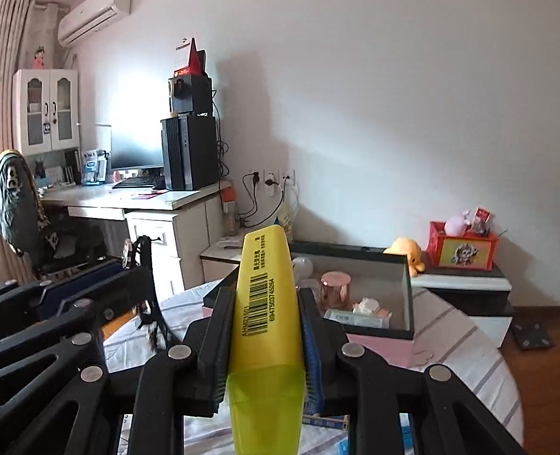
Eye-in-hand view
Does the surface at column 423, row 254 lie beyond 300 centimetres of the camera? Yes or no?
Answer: No.
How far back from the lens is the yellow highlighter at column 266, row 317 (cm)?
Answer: Maybe 9.5 centimetres.
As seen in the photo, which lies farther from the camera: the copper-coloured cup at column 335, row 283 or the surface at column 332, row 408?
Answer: The copper-coloured cup at column 335, row 283, it's more distant.
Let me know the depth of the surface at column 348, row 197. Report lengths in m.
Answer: Estimated at 1.459 metres.
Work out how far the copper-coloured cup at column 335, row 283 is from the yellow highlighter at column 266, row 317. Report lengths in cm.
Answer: I get 34.1 centimetres.
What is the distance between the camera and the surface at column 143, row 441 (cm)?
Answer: Around 4.2 centimetres.
